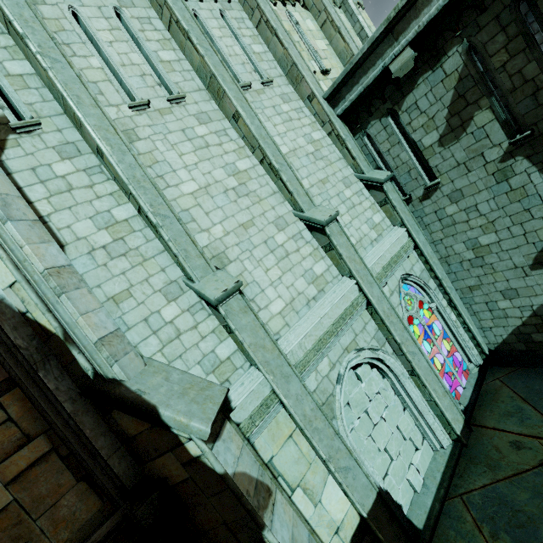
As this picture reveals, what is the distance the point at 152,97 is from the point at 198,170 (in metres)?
2.01

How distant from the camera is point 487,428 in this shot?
7383mm

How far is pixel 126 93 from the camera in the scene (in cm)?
625

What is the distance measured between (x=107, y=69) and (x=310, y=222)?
18.5 feet

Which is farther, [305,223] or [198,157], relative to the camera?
[305,223]

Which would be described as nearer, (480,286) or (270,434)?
(270,434)

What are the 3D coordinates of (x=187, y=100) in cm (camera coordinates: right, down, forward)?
(-207, -423, 672)

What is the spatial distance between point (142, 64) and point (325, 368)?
8226mm

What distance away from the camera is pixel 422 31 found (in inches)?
253

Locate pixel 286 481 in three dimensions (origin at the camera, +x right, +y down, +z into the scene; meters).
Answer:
(0.27, 3.87, 5.00)

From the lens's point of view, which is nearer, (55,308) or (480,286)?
(55,308)

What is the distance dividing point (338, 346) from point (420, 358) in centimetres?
257

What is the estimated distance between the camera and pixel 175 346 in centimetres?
484

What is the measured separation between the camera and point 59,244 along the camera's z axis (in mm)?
4547

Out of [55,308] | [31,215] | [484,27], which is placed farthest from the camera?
[484,27]

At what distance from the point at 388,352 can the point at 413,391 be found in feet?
4.44

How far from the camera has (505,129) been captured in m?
6.43

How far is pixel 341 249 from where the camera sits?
22.4 feet

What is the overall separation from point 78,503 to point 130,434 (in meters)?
1.15

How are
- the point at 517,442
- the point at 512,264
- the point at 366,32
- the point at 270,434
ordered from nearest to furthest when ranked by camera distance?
the point at 270,434 → the point at 517,442 → the point at 512,264 → the point at 366,32

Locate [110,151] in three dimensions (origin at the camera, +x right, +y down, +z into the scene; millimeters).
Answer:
(-2929, -2187, 4945)

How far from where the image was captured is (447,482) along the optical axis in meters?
6.71

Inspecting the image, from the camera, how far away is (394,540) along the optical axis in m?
5.45
